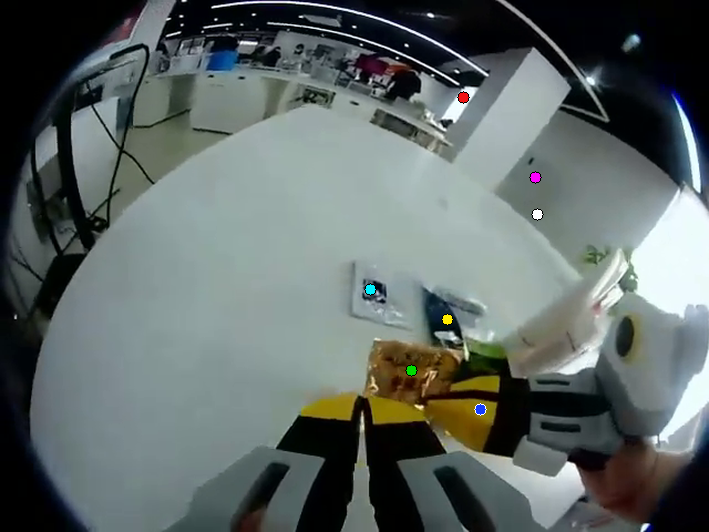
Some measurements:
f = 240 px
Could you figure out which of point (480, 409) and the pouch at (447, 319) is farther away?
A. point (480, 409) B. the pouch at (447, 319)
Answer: B.
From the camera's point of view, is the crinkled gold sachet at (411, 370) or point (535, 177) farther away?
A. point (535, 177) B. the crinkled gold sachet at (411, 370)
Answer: A.
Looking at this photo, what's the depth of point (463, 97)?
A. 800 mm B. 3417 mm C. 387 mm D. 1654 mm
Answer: B.
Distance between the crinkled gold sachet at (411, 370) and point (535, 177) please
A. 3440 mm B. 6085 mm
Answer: A.
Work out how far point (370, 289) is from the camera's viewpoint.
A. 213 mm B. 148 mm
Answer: A.
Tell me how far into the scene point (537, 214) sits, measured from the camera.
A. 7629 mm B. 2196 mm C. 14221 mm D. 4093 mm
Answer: B.
